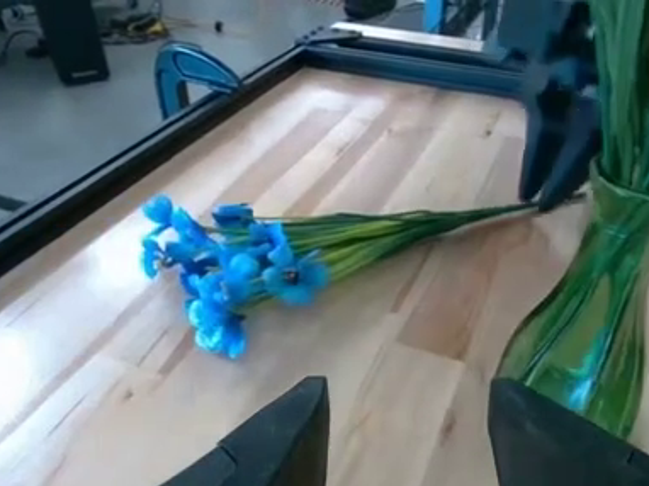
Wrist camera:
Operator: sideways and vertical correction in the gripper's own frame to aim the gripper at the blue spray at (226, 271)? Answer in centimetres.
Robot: It's 8.2 cm left and 2.2 cm down.
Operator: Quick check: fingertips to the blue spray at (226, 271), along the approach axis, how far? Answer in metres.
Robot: 0.177 m forward.
